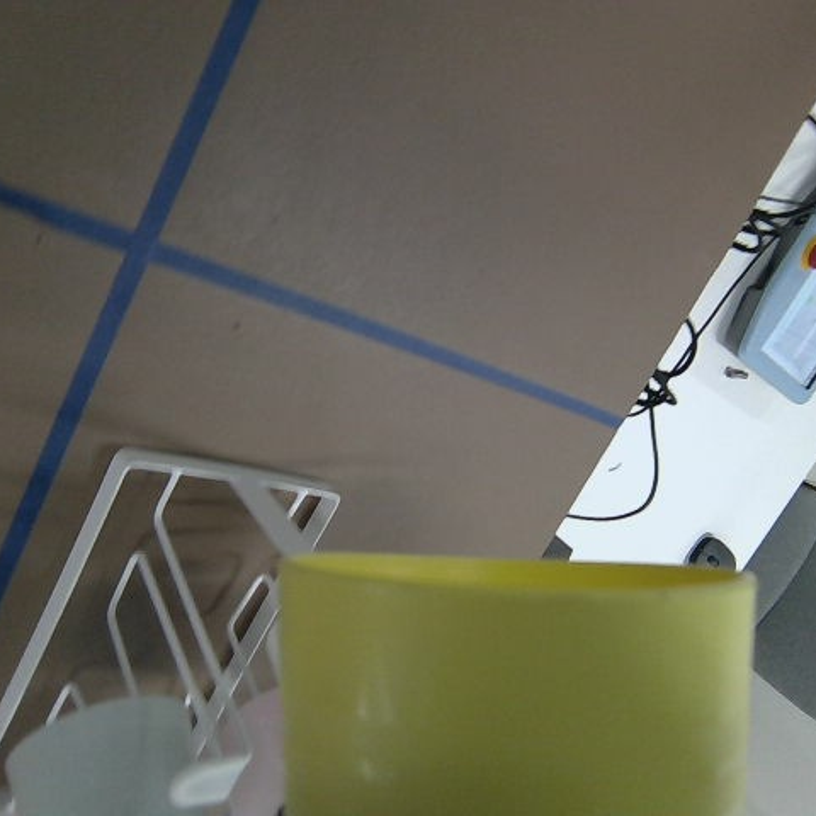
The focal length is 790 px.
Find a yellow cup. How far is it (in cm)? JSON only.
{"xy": [475, 687], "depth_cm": 10.8}
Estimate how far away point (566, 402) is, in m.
0.555
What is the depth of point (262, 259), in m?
0.364
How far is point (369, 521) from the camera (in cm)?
49.6
